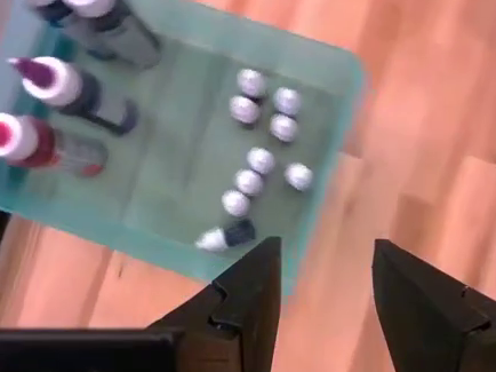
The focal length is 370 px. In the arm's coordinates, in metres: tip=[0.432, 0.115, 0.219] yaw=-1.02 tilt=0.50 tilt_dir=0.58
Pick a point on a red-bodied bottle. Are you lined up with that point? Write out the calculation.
Red-bodied bottle: at (18, 139)
Spot straight below the gripper: (317, 254)
Gap right in the picture: about -0.186 m
Gap up in the picture: about 0.071 m
Picture right, in the arm's axes = (cos(yaw), sin(yaw)) = (cos(-1.02), sin(-1.02)) = (0.523, -0.852)
Picture up, in the arm's axes = (-sin(yaw), cos(yaw)) = (0.852, 0.523)
Move = gap right * picture right + gap up * picture up = -0.186 * (0.523, -0.852) + 0.071 * (0.852, 0.523) = (-0.037, 0.196) m
Target = tip + move = (0.432, 0.115) + (-0.037, 0.196) = (0.395, 0.311) m
Length of the move = sqrt((-0.037)^2 + 0.196^2) = 0.199 m
Lined up (within 0.02 m)? 0.199 >= 0.02, so no
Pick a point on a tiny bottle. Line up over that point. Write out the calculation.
Tiny bottle: at (57, 82)
Spot straight below the gripper: (317, 254)
Gap right in the picture: about -0.164 m
Gap up in the picture: about 0.107 m
Picture right, in the arm's axes = (cos(yaw), sin(yaw)) = (cos(-1.02), sin(-1.02)) = (0.523, -0.852)
Picture up, in the arm's axes = (-sin(yaw), cos(yaw)) = (0.852, 0.523)
Move = gap right * picture right + gap up * picture up = -0.164 * (0.523, -0.852) + 0.107 * (0.852, 0.523) = (0.005, 0.196) m
Target = tip + move = (0.432, 0.115) + (0.005, 0.196) = (0.437, 0.311) m
Length of the move = sqrt(0.005^2 + 0.196^2) = 0.196 m
Lined up before the move (within 0.02 m)? 0.196 >= 0.02, so no
